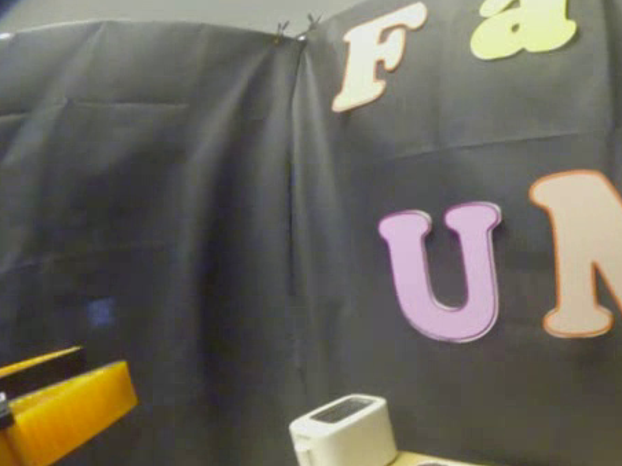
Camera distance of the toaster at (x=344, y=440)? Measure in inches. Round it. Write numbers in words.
thirty inches
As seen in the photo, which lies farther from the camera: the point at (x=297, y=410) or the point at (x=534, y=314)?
the point at (x=297, y=410)
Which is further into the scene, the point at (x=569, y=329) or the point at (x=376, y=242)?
the point at (x=376, y=242)
